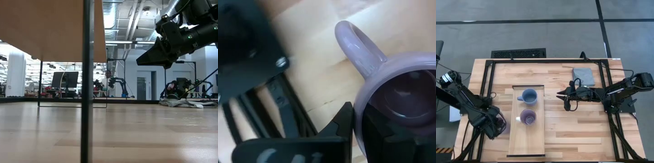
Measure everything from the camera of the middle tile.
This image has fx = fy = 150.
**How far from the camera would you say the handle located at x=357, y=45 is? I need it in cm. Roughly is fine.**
9 centimeters

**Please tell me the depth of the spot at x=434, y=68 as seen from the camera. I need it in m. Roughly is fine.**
0.07 meters

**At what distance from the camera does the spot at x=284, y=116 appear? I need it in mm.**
189 millimeters

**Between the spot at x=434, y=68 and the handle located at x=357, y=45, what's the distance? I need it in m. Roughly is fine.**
0.05 meters

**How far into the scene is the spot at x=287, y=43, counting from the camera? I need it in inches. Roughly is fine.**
8 inches

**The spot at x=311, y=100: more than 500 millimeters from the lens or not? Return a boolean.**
false

